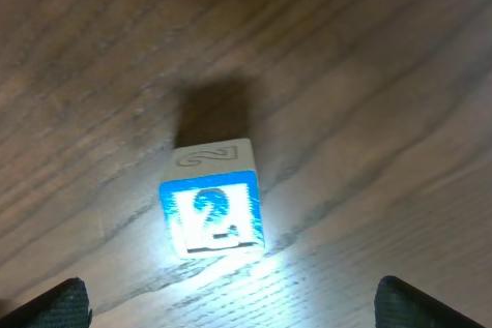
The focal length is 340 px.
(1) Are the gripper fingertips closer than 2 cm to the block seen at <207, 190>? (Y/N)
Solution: N.
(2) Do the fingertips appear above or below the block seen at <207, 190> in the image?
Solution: Below.
